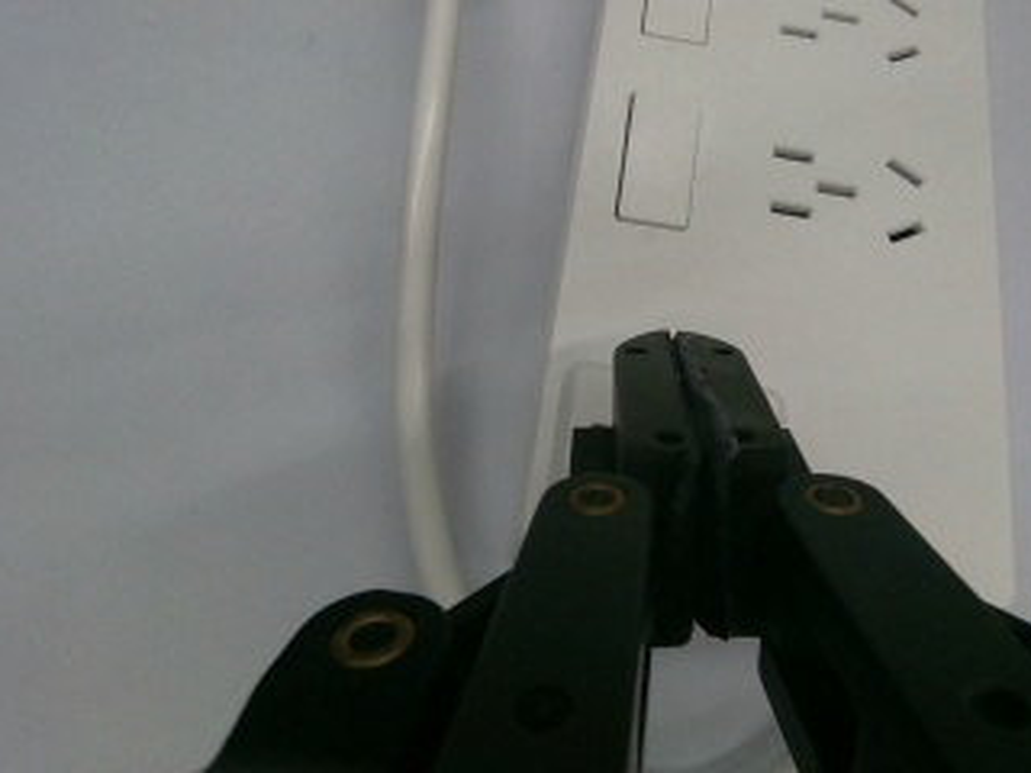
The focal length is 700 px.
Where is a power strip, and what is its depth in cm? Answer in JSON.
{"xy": [861, 304], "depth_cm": 13.1}
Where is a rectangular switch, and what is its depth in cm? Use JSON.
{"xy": [662, 159], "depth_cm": 13.5}
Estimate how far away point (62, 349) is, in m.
0.135
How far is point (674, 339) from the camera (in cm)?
10.5
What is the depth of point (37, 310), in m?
0.137
